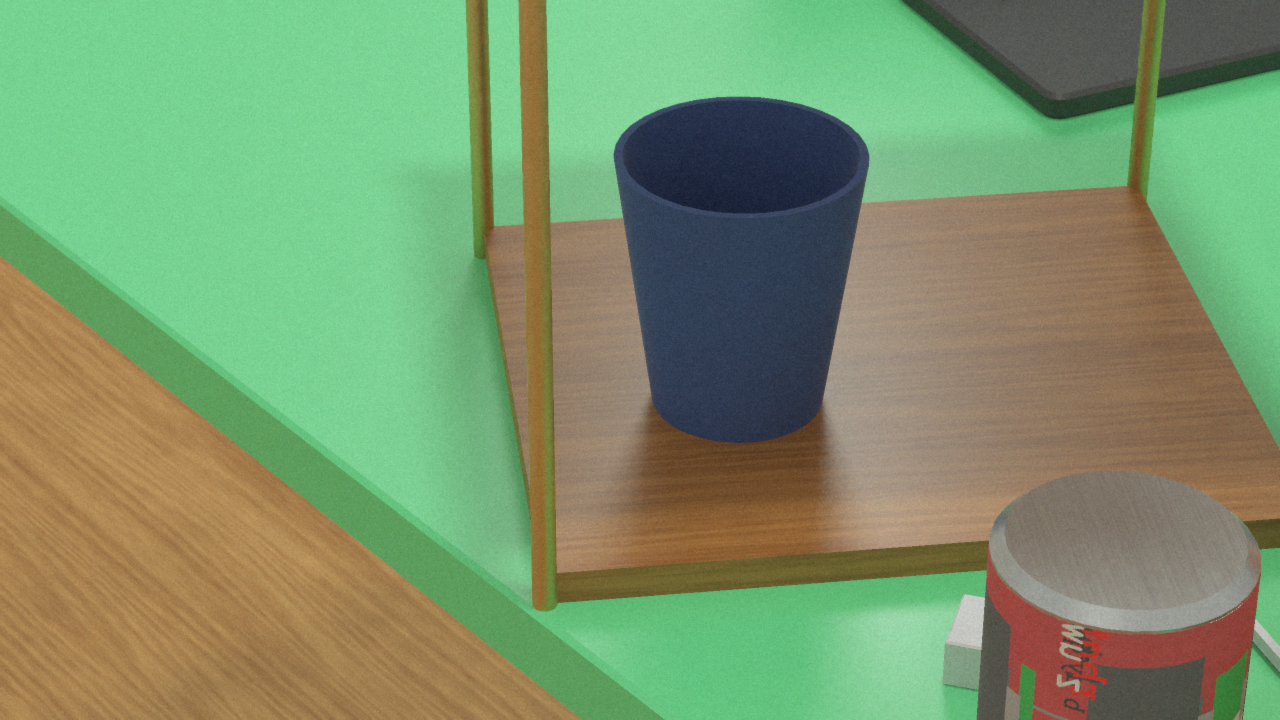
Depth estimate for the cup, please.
The cup sits about 104.4cm away.
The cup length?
My estimate is 11.7cm.
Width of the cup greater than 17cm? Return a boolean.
false
